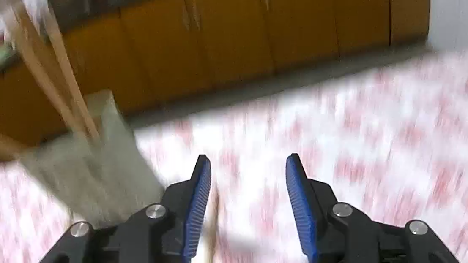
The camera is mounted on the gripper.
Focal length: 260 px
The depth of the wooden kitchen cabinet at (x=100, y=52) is 1.34m.
